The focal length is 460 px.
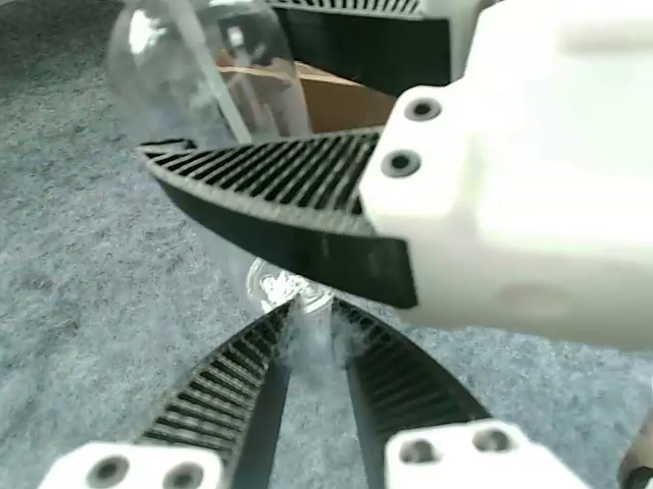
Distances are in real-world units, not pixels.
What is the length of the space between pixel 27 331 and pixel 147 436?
0.157 metres

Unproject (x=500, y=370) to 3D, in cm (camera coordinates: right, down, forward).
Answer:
(7.4, 5.4, 19.5)

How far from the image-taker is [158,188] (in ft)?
0.827

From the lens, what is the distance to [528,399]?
0.188 metres

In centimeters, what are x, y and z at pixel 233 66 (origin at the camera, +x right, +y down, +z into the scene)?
(-2.0, -3.9, 10.2)

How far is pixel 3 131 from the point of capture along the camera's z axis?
0.277m

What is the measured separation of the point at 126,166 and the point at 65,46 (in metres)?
0.144

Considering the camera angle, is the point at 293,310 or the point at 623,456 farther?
the point at 623,456

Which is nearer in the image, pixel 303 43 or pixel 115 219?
pixel 303 43

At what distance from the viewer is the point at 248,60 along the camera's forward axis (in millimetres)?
103

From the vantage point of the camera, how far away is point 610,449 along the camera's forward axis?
17.7 cm

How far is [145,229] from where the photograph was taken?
9.26 inches

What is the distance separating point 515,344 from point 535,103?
16.0 cm

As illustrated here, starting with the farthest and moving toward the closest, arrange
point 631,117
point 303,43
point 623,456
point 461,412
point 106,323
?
point 106,323, point 623,456, point 303,43, point 461,412, point 631,117

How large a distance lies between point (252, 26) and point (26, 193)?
0.680 ft

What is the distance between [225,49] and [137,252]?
153 millimetres

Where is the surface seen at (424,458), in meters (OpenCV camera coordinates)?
(0.016, 0.035, 0.075)

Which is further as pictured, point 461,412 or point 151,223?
point 151,223

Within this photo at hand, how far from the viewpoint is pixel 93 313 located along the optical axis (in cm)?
20.6

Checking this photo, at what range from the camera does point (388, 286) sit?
2.81 inches

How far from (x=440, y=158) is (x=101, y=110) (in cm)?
28.6

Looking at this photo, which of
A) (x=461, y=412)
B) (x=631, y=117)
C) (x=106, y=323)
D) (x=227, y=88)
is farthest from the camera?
(x=106, y=323)

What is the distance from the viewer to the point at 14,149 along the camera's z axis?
26.8 cm
